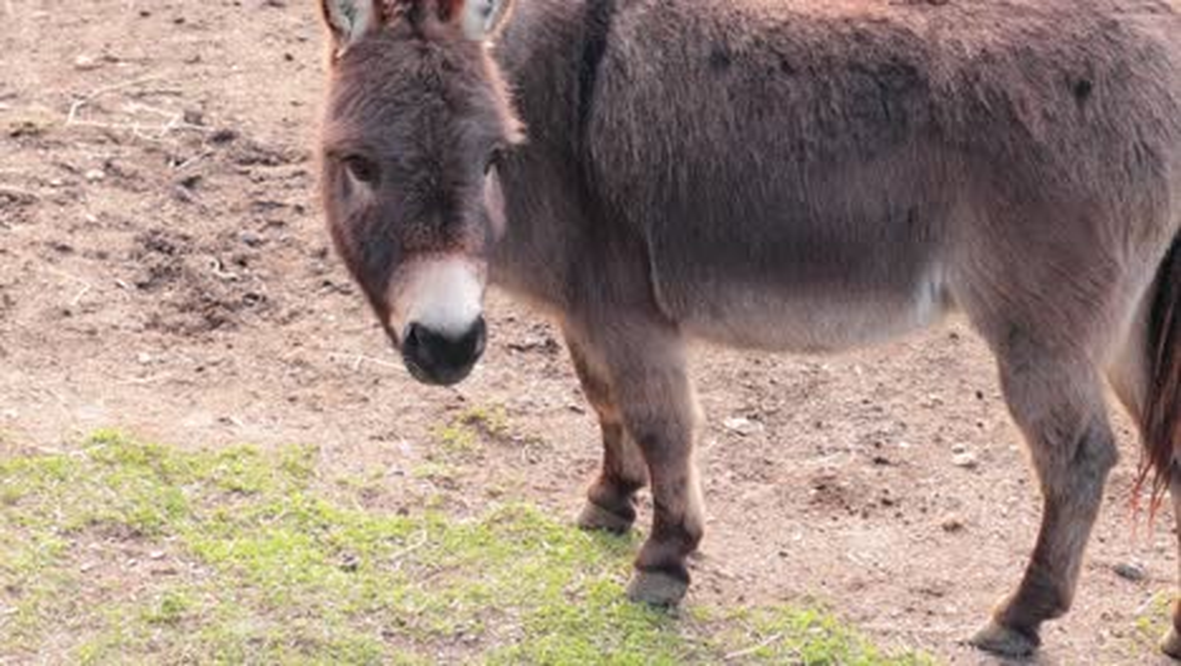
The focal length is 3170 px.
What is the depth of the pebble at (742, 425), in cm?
1046.6
